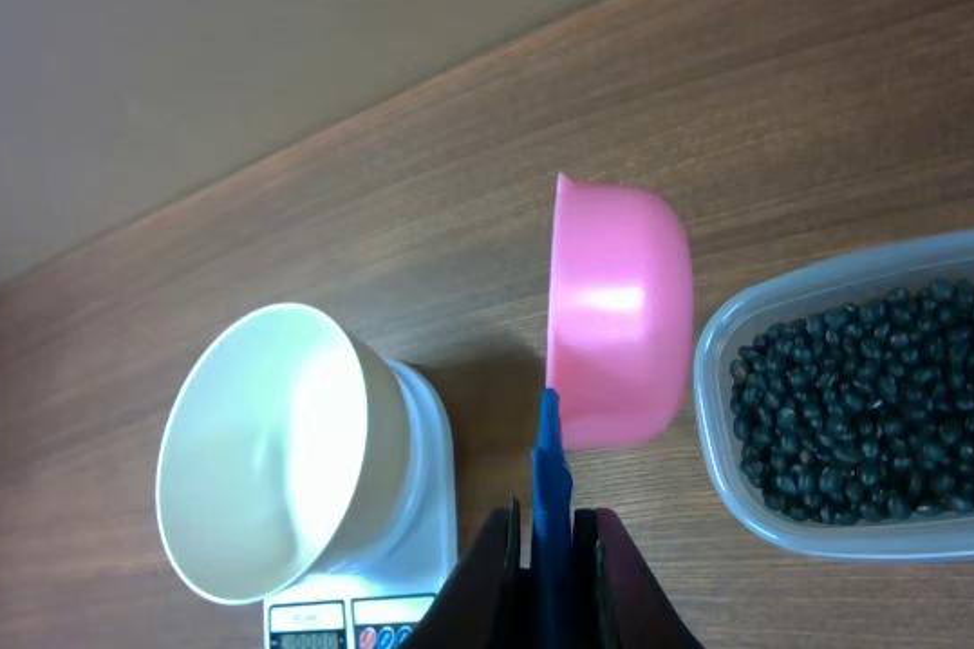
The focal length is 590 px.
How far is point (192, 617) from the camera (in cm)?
45.4
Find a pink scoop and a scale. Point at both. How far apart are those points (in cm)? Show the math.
Pink scoop: pixel (620, 324), depth ~ 12.7 cm
Scale: pixel (355, 604), depth ~ 36.6 cm
Gap across the image ~ 22.6 cm
Depth gap = 36.6 - 12.7 = 23.9 cm
Straight-line distance = sqrt(gap across the image**2 + depth gap**2) = sqrt(22.6**2 + 23.9**2) = 32.9 cm
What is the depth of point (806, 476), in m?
0.246
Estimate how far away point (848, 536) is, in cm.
22.4
